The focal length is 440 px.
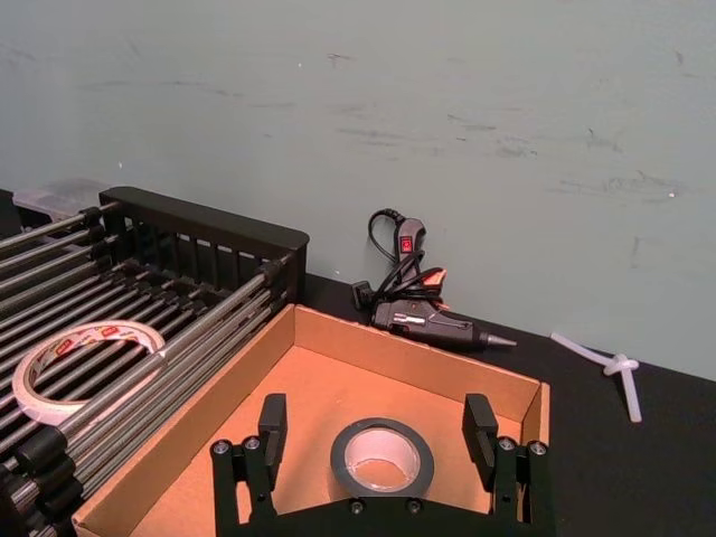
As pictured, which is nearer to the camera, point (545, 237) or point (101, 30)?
point (545, 237)

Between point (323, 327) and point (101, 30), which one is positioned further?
point (101, 30)

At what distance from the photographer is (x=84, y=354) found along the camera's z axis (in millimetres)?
326

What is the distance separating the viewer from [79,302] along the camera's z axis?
383 millimetres

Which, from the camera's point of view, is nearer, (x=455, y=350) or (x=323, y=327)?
(x=323, y=327)

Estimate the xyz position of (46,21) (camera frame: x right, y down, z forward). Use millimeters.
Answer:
(-346, -279, 482)

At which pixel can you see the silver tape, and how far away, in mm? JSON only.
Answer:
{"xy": [380, 457], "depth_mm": 277}

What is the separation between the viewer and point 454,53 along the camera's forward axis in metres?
0.34

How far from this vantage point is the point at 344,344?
35.1 centimetres

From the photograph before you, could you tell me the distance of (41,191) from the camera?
49.2 centimetres

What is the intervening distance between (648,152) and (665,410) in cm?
19.8

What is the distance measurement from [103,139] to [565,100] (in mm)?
501

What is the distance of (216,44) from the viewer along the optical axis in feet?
1.35

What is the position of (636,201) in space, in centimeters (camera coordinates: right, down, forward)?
(21.0, -5.6, 33.4)

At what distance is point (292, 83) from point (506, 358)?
311 mm

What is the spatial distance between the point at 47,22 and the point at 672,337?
702 mm

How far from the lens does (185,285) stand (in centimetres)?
41.0

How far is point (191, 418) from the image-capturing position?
0.844 feet
